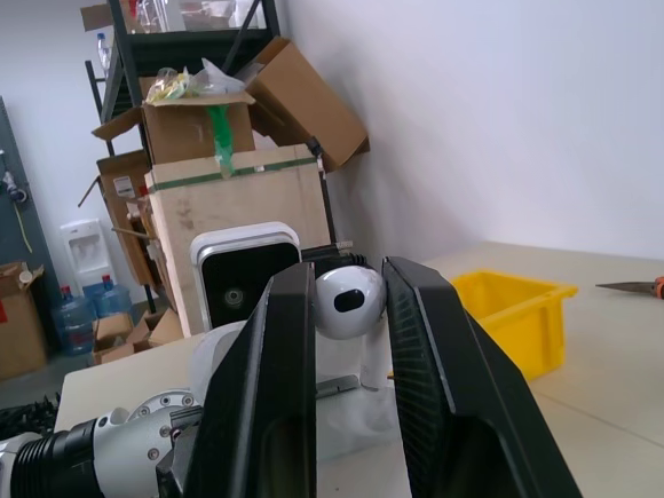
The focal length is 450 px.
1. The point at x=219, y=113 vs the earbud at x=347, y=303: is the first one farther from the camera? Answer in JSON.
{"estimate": true}
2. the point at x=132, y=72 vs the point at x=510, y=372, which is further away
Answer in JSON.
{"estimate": "point at x=132, y=72"}
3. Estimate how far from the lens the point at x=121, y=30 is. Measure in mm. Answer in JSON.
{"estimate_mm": 1178}
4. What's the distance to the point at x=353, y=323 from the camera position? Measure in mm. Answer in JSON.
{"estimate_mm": 94}
